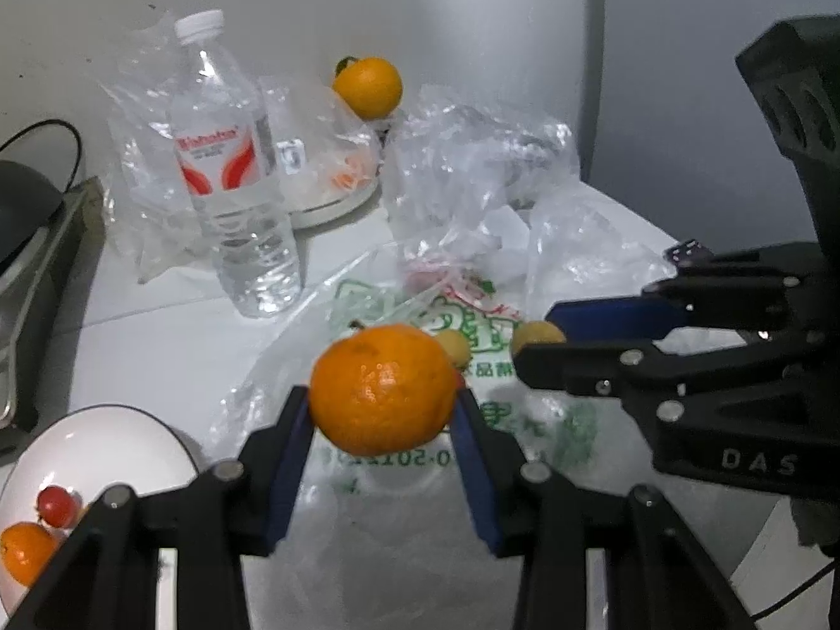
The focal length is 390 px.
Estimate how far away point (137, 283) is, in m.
0.356
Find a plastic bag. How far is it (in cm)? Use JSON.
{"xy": [326, 151], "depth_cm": 36.1}
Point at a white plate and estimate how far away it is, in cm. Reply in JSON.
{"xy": [105, 445], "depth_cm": 19.0}
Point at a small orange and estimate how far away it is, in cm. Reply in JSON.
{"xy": [382, 388], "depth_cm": 9.8}
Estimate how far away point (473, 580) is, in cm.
14.4
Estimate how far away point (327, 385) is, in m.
0.103
